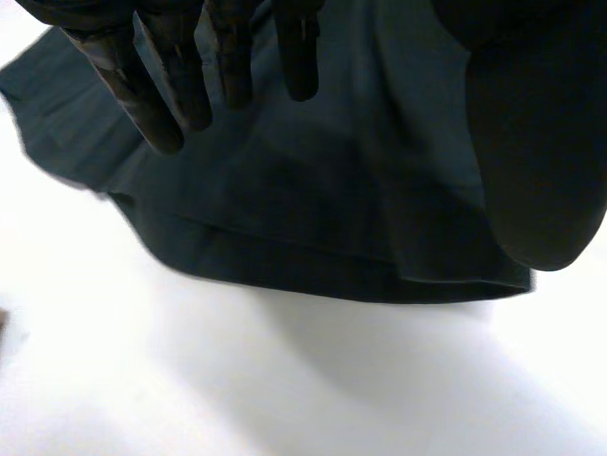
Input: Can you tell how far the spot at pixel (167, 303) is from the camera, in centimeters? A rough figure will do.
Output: 25 cm
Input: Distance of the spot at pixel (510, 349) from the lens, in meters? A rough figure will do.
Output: 0.21 m
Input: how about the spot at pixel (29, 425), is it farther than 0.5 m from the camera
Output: No
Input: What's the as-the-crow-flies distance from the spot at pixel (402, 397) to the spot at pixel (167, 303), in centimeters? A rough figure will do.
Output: 15 cm
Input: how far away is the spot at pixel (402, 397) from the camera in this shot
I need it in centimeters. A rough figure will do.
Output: 20 cm
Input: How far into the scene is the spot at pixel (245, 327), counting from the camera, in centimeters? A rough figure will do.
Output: 23 cm
